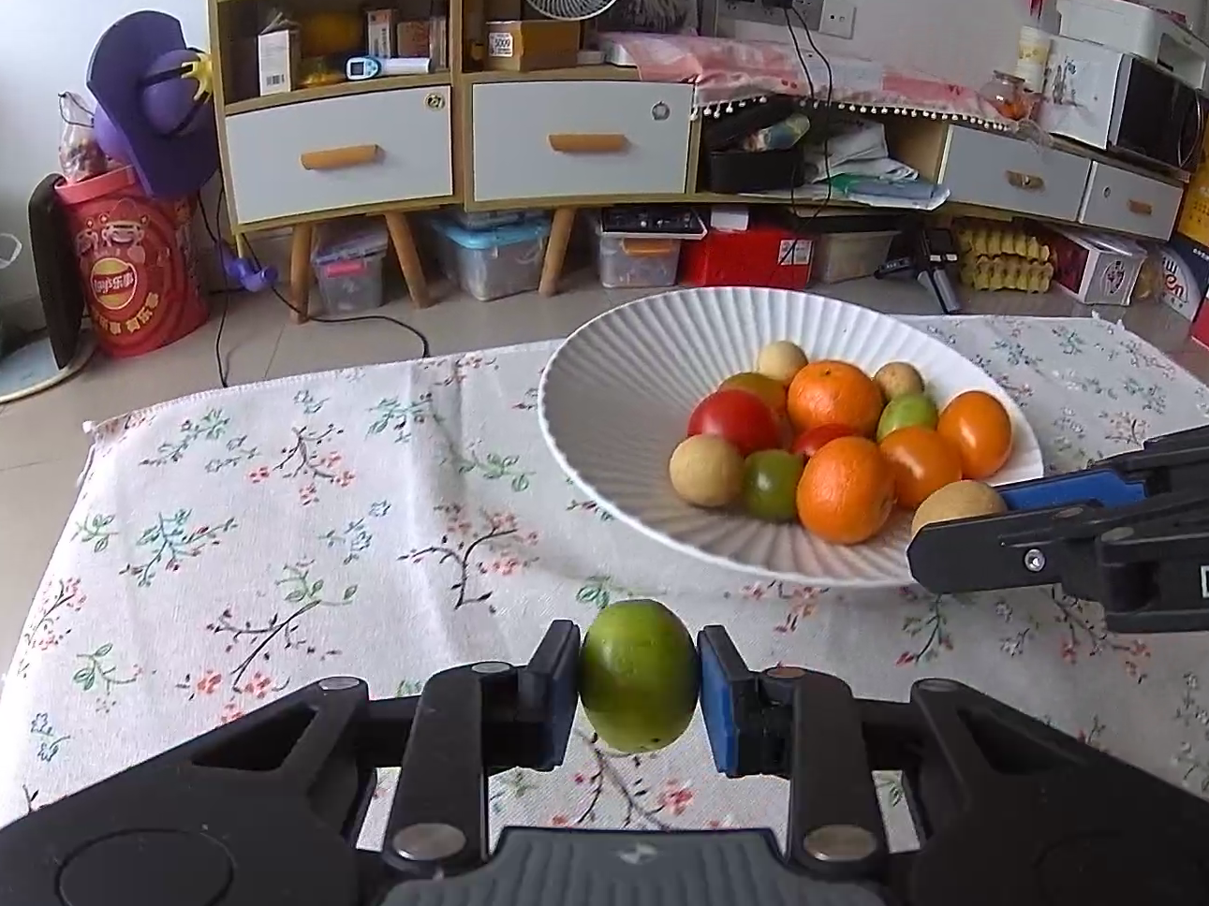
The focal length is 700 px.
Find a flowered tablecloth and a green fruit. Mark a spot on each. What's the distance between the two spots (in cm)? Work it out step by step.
Flowered tablecloth: at (284, 492), depth ≈ 27.4 cm
Green fruit: at (640, 675), depth ≈ 13.6 cm
Gap in the image plane ≈ 15.6 cm
Depth gap = 27.4 - 13.6 = 13.8 cm
Distance = √(gap in the image plane² + depth gap²) = √(15.6² + 13.8²) = 20.8 cm
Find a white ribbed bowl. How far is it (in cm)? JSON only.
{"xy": [621, 399], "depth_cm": 29.2}
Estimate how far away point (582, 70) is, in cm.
93.5
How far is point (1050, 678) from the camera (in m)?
0.215
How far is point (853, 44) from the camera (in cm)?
124.7
